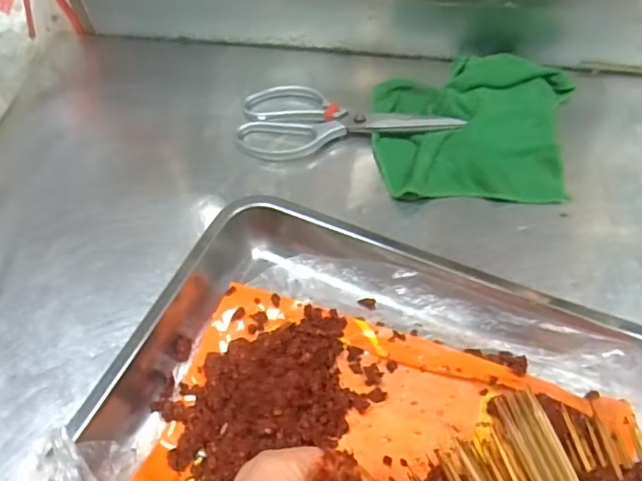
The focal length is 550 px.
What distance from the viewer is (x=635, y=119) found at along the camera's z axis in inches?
21.75

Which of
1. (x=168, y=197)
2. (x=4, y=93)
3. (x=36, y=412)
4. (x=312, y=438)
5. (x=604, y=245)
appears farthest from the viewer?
(x=4, y=93)

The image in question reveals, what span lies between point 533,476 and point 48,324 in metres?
0.387

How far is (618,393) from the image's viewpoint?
404 mm

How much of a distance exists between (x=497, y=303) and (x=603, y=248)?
0.133 meters

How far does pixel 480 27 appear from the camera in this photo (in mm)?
603

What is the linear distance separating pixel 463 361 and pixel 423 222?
0.137 metres

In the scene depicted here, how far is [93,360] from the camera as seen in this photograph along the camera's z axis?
0.444 meters

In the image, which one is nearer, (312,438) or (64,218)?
(312,438)

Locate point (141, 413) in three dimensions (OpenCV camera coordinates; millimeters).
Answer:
(-130, 126, 403)

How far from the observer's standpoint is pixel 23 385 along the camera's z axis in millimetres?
437

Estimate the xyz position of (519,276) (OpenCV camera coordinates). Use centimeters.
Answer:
(16.9, 3.0, 47.2)

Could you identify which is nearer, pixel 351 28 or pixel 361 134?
pixel 361 134

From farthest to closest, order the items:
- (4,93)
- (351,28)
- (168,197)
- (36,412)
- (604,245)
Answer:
1. (4,93)
2. (351,28)
3. (168,197)
4. (604,245)
5. (36,412)

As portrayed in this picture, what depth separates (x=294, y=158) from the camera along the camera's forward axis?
546 mm

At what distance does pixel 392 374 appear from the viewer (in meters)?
0.422

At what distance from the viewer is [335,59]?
64.1 centimetres

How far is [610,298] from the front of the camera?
0.453 m

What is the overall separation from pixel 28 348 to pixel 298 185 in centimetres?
26.7

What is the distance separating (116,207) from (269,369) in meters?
0.239

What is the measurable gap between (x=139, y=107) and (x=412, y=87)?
0.295 m

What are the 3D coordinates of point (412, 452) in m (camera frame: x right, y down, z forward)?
(0.065, 0.149, 0.391)

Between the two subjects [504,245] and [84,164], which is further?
[84,164]
